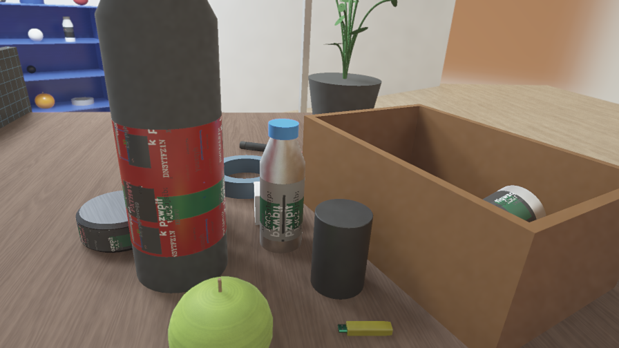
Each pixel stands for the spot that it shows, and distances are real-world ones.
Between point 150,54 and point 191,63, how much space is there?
2.8cm

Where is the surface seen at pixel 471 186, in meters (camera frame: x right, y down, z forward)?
(0.215, 0.016, 0.506)

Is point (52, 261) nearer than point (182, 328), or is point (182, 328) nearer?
point (182, 328)

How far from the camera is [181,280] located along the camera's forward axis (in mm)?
343

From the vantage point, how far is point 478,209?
278 millimetres

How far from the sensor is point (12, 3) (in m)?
1.678

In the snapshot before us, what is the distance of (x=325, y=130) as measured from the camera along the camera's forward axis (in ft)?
1.443

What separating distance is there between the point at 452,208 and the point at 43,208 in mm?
475

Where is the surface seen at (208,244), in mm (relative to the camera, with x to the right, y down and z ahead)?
(-91, 64, 345)

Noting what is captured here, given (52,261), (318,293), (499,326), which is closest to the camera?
(499,326)

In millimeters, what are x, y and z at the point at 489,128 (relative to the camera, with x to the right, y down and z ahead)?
(222, -57, 469)

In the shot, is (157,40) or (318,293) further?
(318,293)

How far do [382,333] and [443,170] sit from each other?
298 mm

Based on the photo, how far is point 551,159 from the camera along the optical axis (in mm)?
411

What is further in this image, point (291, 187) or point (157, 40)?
point (291, 187)

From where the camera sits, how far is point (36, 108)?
77.35 inches

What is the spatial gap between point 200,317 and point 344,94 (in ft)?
1.634

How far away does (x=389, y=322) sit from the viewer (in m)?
0.318

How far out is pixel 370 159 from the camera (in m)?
0.377

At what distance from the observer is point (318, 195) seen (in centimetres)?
48.0

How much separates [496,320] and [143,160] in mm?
291

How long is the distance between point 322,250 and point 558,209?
27.2cm

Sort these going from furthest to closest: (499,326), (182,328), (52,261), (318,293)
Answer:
(52,261) > (318,293) > (499,326) > (182,328)
